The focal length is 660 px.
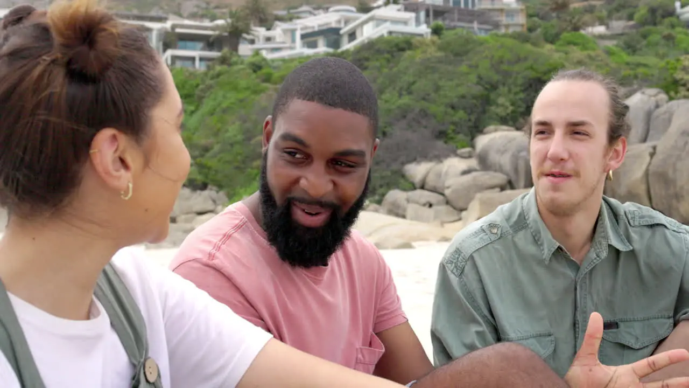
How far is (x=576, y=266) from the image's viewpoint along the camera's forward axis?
2705 millimetres

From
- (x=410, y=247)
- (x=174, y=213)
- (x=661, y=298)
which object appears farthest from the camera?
(x=174, y=213)

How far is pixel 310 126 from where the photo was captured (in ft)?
7.30

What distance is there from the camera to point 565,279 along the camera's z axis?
2.68 metres

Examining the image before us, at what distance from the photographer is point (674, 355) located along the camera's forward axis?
221 cm

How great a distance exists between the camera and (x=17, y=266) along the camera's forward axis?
1.24 metres

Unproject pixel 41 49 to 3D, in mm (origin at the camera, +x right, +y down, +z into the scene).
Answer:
(-560, -267, 1223)

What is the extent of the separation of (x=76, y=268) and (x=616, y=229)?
2253 mm

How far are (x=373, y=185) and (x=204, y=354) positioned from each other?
1690 cm

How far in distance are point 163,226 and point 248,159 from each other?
20743 mm

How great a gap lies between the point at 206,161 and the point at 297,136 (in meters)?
20.3

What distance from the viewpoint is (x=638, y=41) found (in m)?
30.6

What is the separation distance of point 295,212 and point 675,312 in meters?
1.65

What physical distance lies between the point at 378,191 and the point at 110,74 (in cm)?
1703

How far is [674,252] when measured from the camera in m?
2.72

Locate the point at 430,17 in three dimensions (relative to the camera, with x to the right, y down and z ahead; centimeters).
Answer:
(613, -1250, 4694)

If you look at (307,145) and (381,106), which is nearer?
(307,145)

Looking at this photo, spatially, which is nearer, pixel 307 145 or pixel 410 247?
pixel 307 145

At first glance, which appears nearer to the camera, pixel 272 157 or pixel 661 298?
pixel 272 157

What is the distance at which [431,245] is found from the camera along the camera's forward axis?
39.1 feet

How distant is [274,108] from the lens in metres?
2.44

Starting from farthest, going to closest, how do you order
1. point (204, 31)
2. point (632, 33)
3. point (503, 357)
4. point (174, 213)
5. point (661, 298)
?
1. point (204, 31)
2. point (632, 33)
3. point (174, 213)
4. point (661, 298)
5. point (503, 357)

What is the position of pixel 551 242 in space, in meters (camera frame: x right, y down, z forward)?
(0.84, 0.20, 2.68)
